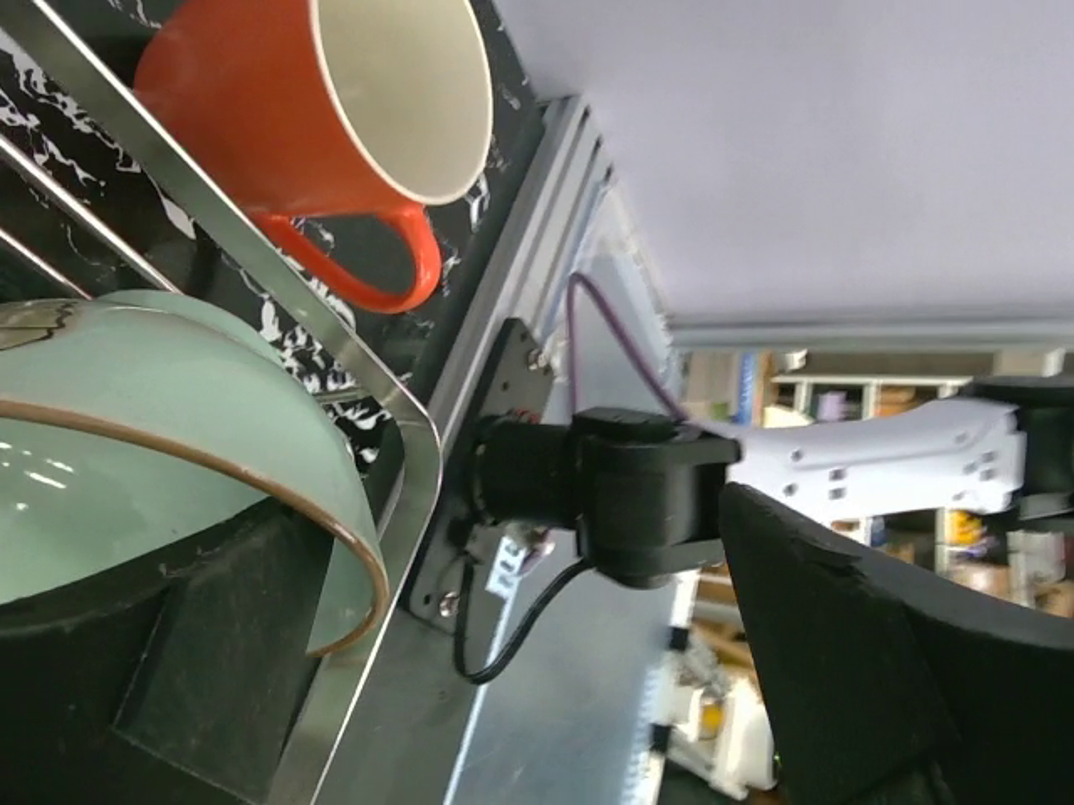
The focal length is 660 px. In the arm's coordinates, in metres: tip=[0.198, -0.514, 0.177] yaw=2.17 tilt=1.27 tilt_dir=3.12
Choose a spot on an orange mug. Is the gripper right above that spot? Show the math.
Orange mug: at (319, 108)
Spot straight below the gripper: (122, 464)
Error right in the picture ≈ -0.007 m, after correcting for the viewing angle (in raw pixels, the point is right of the landing spot)
Error up in the picture ≈ 0.099 m
Picture right, in the arm's axes = (cos(yaw), sin(yaw)) = (cos(2.17), sin(2.17)) = (-0.564, 0.826)
Picture up, in the arm's axes = (-sin(yaw), cos(yaw)) = (-0.826, -0.564)
Move = error right × picture right + error up × picture up = -0.007 × (-0.564, 0.826) + 0.099 × (-0.826, -0.564) = (-0.078, -0.062) m
New position = tip + move = (0.198, -0.514) + (-0.078, -0.062) = (0.120, -0.576) m
Distance to move = √((-0.078)² + (-0.062)²) = 0.100 m
Lined up (within 0.02 m)? 0.100 ≥ 0.02, so no
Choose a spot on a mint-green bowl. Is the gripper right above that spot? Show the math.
Mint-green bowl: at (155, 418)
Spot straight below the gripper: (122, 464)
Error right in the picture ≈ -0.069 m, after correcting for the viewing angle (in raw pixels, the point is right of the landing spot)
Error up in the picture ≈ 0.016 m
Picture right, in the arm's axes = (cos(yaw), sin(yaw)) = (cos(2.17), sin(2.17)) = (-0.564, 0.826)
Picture up, in the arm's axes = (-sin(yaw), cos(yaw)) = (-0.826, -0.564)
Move = error right × picture right + error up × picture up = -0.069 × (-0.564, 0.826) + 0.016 × (-0.826, -0.564) = (0.026, -0.066) m
New position = tip + move = (0.198, -0.514) + (0.026, -0.066) = (0.224, -0.580) m
Distance to move = √(0.026² + (-0.066)²) = 0.071 m
Lined up (within 0.02 m)? 0.071 ≥ 0.02, so no
